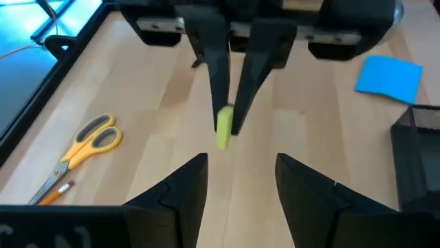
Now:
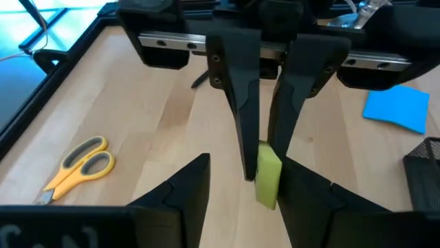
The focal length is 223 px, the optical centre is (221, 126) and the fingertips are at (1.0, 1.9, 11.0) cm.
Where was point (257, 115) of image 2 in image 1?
[227, 84]
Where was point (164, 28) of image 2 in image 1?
[157, 13]
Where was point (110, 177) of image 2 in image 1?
[118, 149]
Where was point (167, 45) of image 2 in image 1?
[159, 27]
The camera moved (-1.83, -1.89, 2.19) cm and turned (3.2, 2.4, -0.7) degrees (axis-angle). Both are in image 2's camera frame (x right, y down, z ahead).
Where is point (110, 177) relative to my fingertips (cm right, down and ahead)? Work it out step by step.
In image 1: (118, 149)
Lens distortion: small
Without the rotation = (118, 149) rotated by (-3.2, -2.4, 0.7) degrees = (105, 161)
Shift in y = 161 − 177 = -16 px
Pixels from centre = 161 − 126 = 35 px
Depth = (focal length × move down − pixels from centre × move ahead) / shift = (223 × (-1.89) − 35 × 2.19) / (-16) = (-421.47 − 76.65) / (-16) = -498.12 / (-16) = 31.1 cm
Right of the camera ≈ -15.7 cm
Down from the camera ≈ 7.2 cm
From the fingertips = (right, down, depth) − fingertips = (-15.7, 7.2, 31.1) − (1.0, 1.9, 11.0) = (-16.7, 5.3, 20.1) cm
If I closed now, would that point be between the fingertips? no
